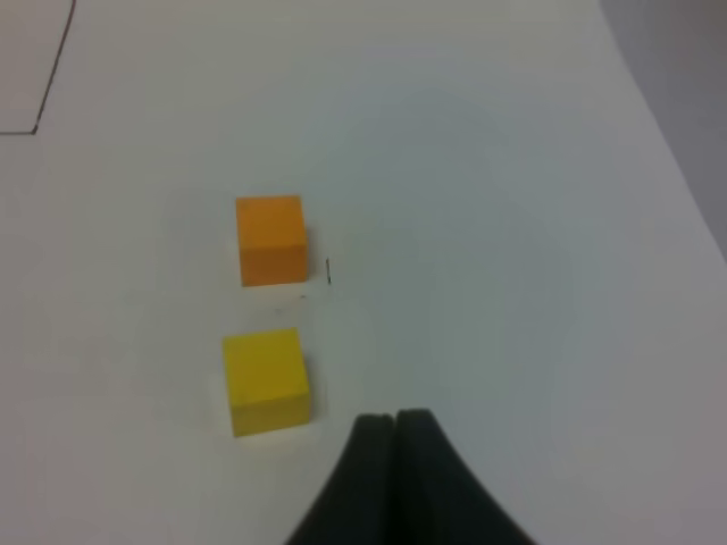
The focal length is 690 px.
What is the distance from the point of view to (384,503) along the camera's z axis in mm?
88

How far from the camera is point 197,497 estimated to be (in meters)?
0.359

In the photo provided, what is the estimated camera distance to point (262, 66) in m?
0.590

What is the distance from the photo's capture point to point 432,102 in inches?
23.14

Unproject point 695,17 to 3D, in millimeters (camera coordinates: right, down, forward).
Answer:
(277, -215, 586)

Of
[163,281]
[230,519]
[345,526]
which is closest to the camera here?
[345,526]

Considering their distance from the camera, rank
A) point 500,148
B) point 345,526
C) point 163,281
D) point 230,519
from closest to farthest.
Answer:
1. point 345,526
2. point 230,519
3. point 163,281
4. point 500,148

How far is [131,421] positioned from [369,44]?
402mm

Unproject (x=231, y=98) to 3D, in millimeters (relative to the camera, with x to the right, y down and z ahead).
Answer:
(-108, -141, 559)

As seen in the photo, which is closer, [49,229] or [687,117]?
[49,229]

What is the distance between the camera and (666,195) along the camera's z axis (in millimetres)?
549

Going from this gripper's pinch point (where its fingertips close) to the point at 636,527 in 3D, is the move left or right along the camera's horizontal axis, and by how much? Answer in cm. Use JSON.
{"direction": "right", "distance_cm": 14.4}

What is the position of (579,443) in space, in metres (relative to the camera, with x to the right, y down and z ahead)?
(0.124, 0.099, 0.405)

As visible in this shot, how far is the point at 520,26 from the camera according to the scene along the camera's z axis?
2.220 feet

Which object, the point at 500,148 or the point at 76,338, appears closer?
the point at 76,338

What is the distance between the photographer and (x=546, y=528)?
371 mm

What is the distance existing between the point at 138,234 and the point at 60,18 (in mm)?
258

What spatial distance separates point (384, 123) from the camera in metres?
0.563

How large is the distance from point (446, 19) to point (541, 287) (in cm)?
32.3

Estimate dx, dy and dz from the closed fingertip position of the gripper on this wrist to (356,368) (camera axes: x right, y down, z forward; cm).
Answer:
(-0.8, 2.8, 29.7)

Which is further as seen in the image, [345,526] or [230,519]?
[230,519]

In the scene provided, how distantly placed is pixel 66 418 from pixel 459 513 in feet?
1.127

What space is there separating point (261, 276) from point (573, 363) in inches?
8.03

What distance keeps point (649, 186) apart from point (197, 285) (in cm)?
35.9

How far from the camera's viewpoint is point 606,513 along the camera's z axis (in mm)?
380

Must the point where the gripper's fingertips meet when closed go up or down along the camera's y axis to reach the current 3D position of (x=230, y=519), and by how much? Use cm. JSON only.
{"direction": "down", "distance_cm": 9.5}

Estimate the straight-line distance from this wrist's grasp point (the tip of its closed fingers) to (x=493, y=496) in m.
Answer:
0.281
